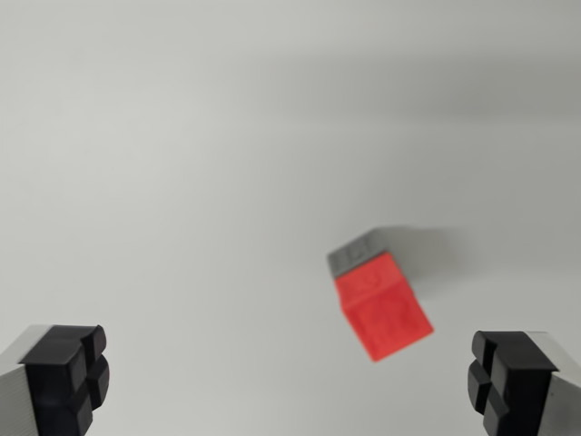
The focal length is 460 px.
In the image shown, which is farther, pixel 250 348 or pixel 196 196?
pixel 250 348

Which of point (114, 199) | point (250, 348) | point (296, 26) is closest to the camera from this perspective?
point (296, 26)

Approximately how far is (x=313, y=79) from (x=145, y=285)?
25.5 cm

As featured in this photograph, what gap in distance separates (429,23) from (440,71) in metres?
0.041

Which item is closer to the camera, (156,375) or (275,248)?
(275,248)

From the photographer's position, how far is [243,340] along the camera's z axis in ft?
1.560

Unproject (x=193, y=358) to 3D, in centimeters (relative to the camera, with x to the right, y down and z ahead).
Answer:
(-10.7, 14.4, 48.0)

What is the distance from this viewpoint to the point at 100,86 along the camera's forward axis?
0.405 meters

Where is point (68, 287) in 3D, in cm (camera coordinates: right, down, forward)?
(-22.4, 6.7, 45.4)

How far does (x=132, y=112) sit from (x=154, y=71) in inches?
1.62

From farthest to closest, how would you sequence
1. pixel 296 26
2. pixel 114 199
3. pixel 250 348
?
pixel 250 348 → pixel 114 199 → pixel 296 26

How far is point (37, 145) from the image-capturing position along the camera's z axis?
1.370ft

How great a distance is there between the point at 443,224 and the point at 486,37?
0.170 metres

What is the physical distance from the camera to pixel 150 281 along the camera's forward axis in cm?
45.5

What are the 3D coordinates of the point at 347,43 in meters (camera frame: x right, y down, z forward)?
(0.044, -0.153, 0.400)

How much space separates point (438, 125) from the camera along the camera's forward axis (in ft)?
1.381

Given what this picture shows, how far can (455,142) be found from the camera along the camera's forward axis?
0.425 metres

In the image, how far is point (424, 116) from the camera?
1.373ft

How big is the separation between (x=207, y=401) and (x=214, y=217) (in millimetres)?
205

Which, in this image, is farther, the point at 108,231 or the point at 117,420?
the point at 117,420

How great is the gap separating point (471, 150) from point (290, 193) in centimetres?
17.3

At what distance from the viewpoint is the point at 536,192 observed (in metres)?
0.440

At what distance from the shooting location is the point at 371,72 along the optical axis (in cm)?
40.7
